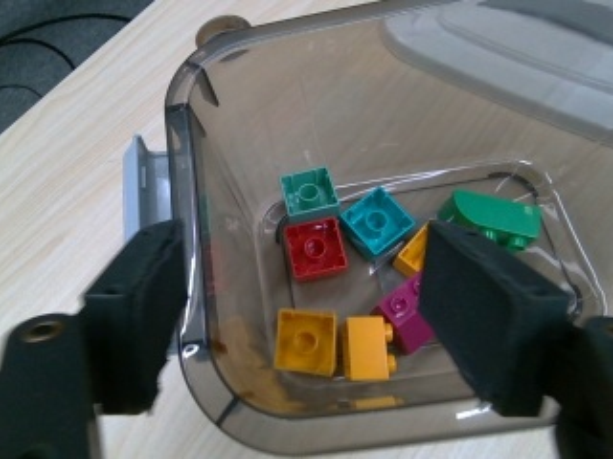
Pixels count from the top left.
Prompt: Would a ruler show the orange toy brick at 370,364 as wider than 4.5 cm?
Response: no

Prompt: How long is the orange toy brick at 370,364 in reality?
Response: 3.0 cm

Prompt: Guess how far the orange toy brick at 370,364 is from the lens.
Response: 20.9 cm

